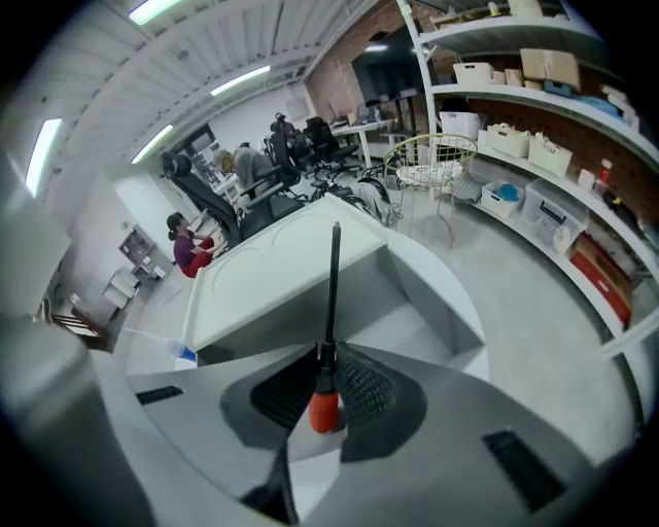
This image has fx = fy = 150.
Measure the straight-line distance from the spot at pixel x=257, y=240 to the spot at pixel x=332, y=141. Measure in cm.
275.3 centimetres.
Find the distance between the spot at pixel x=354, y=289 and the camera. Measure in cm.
18.6 centimetres.
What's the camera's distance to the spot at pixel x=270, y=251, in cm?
19.1 centimetres.
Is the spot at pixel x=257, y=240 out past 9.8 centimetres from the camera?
Yes.
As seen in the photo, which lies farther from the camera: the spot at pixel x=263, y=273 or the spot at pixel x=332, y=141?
The spot at pixel x=332, y=141.
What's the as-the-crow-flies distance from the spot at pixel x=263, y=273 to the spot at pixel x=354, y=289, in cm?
10.9 centimetres.
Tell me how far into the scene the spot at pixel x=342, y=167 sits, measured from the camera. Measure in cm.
225.0 centimetres.
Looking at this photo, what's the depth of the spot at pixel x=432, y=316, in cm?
12.5 centimetres.
